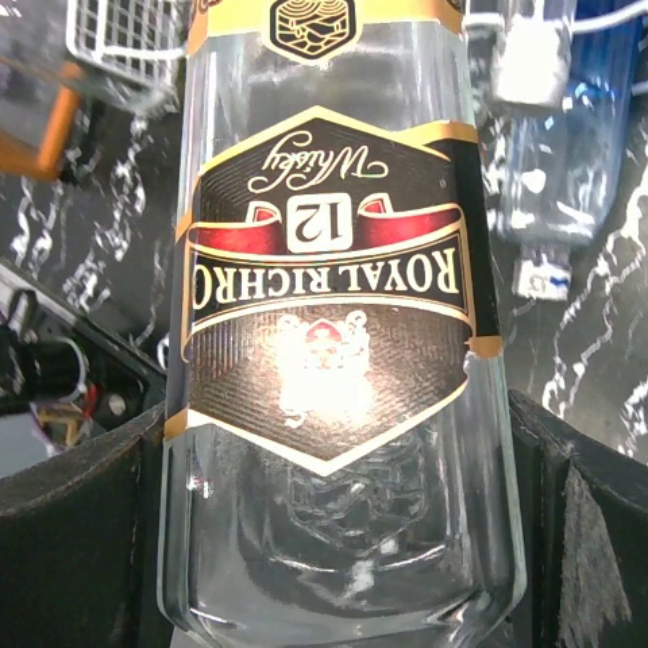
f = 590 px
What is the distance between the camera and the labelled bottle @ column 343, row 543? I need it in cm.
9.4 cm
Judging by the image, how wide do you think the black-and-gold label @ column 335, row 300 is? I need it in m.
0.060 m
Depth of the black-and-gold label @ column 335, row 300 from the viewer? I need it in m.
0.105 m
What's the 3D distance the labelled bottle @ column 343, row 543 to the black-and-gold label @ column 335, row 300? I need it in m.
0.041 m
